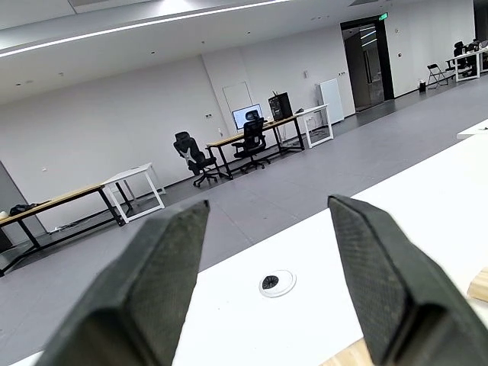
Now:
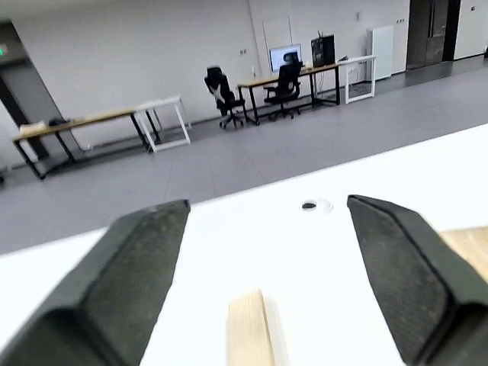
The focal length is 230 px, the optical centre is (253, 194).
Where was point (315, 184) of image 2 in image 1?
[280, 250]
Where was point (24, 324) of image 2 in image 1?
on the gripper
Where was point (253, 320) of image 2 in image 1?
out of view
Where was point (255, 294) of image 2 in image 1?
out of view
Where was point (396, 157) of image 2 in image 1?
hidden
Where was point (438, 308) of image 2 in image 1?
on the gripper
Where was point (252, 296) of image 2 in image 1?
out of view
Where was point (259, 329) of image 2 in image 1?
out of view
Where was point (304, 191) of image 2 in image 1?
[269, 263]
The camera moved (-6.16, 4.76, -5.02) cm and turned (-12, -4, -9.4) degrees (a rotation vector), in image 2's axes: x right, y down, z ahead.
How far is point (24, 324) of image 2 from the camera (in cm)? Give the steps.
In image 1: it moves with the camera, so can't triangulate
Depth ~ 4.1 cm
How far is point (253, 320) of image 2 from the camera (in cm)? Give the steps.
In image 1: out of view, so can't triangulate
Depth ~ 24.3 cm
